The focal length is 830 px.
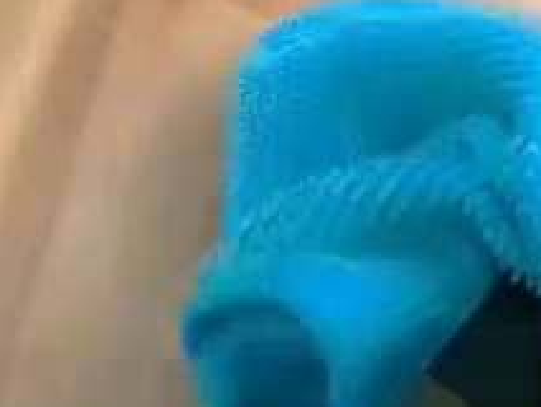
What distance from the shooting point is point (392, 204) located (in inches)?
3.90

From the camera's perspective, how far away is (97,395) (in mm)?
155

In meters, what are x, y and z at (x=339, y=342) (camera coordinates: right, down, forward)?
(0.008, 0.016, 0.094)

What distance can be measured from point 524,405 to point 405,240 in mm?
35

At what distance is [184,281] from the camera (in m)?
0.170

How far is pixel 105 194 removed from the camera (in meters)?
0.170

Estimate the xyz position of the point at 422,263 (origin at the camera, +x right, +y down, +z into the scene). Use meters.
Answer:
(0.018, 0.007, 0.096)

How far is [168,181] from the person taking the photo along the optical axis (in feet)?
0.579

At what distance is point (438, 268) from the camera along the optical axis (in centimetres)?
9.5

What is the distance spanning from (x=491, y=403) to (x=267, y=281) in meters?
0.041

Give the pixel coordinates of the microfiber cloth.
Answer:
(509, 258)

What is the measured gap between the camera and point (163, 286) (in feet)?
0.550

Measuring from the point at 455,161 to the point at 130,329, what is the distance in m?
0.085

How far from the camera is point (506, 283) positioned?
9.1 cm
